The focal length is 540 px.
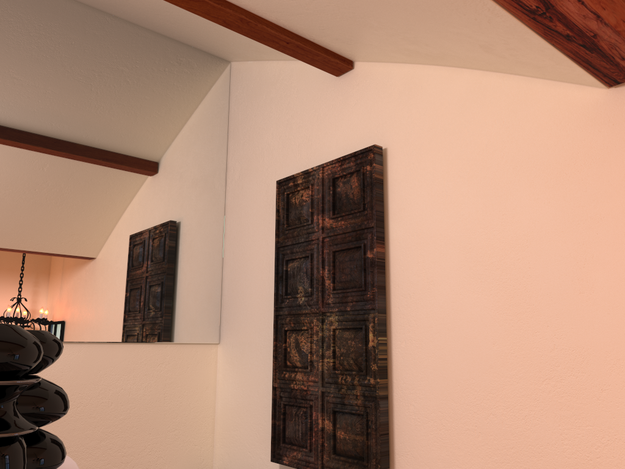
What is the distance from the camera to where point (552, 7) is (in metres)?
1.18

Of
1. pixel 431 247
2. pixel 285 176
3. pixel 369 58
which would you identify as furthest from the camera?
pixel 285 176

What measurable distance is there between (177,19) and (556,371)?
222 cm

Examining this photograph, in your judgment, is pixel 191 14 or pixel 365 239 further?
pixel 191 14

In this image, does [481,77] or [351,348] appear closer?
[481,77]

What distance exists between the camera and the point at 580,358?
1.50 m

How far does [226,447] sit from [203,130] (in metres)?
1.72

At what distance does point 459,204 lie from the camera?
186 centimetres

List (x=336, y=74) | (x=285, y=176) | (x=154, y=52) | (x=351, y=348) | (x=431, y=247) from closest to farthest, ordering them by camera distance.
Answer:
1. (x=431, y=247)
2. (x=351, y=348)
3. (x=336, y=74)
4. (x=285, y=176)
5. (x=154, y=52)

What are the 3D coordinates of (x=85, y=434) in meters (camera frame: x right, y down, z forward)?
(-1.02, 0.80, 2.43)

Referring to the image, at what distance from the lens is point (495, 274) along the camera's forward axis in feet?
5.65

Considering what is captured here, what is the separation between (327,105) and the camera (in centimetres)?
251

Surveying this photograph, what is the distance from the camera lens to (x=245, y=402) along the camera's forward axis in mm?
2683

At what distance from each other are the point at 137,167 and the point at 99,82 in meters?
0.46

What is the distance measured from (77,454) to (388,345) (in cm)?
149

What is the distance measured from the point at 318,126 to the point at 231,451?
166cm

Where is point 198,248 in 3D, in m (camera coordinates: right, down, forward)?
(-0.61, -0.04, 2.91)

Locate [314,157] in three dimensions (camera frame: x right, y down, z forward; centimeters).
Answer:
(1, -46, 252)

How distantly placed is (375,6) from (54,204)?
170cm

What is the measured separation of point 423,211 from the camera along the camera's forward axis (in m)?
1.98

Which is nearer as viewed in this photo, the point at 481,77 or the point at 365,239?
the point at 481,77

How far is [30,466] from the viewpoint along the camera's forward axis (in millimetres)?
685

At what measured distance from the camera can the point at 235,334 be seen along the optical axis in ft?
9.24
